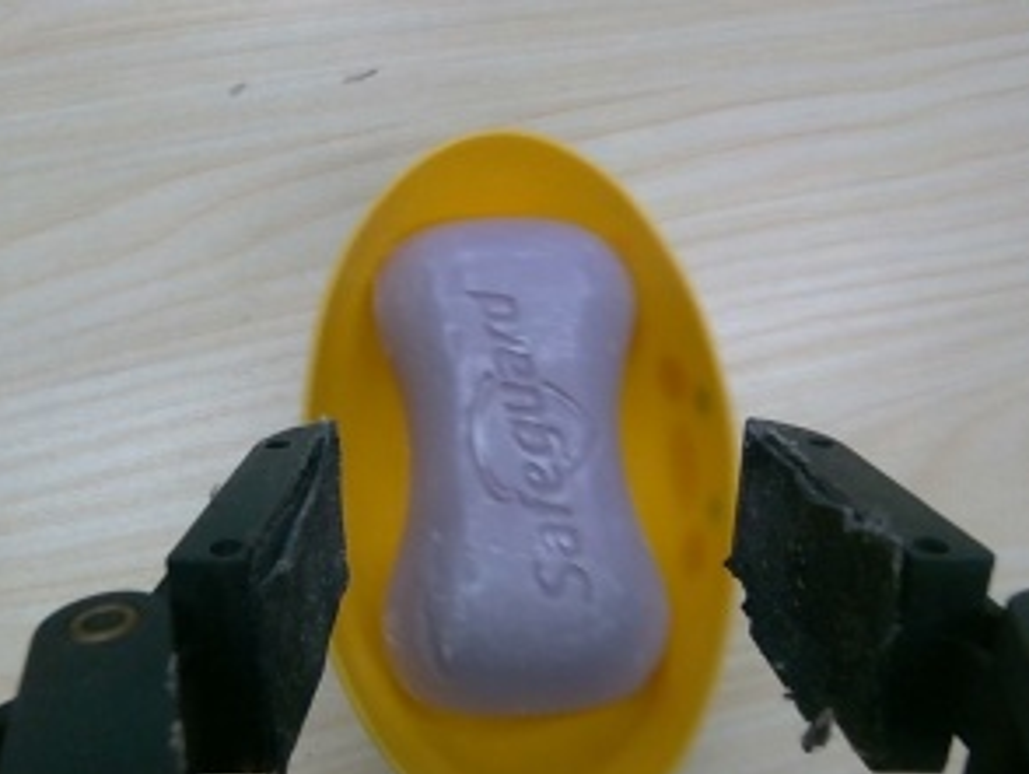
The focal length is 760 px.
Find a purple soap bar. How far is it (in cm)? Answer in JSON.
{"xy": [526, 614], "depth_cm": 12.2}
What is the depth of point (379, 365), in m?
0.146
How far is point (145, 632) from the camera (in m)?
0.066
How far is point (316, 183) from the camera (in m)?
0.199
